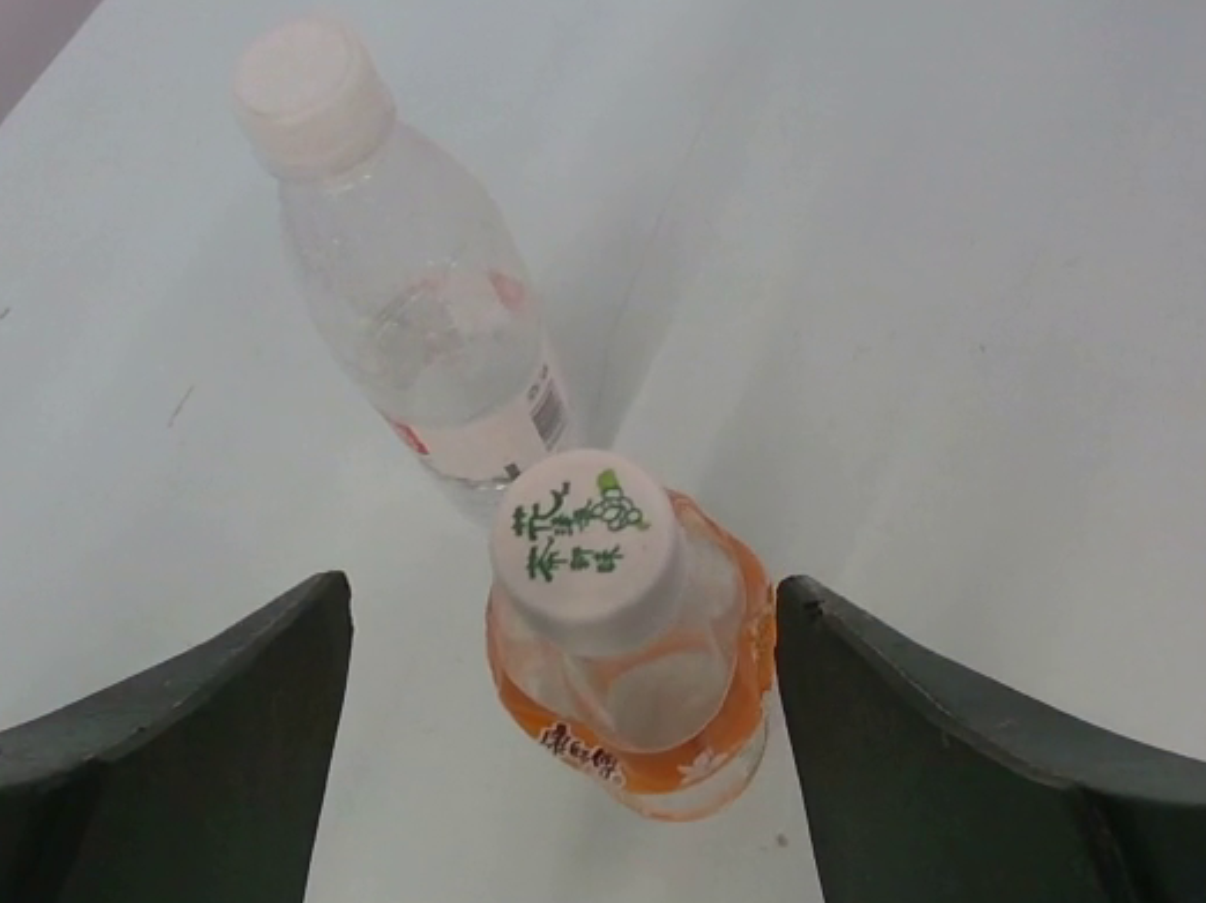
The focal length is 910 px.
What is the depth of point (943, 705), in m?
0.091
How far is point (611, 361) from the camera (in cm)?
41.3
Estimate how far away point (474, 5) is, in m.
0.531
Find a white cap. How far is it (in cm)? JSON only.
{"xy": [313, 102], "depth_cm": 19.0}
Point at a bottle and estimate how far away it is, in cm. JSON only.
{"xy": [631, 606], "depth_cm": 13.4}
